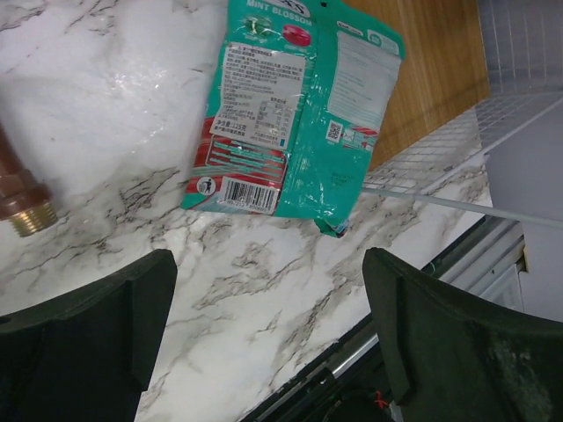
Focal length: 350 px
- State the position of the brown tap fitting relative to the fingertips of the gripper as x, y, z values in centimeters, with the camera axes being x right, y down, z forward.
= (-12.4, -2.7, 2.2)
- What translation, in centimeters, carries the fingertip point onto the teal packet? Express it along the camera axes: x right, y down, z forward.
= (2.0, -10.2, 6.4)
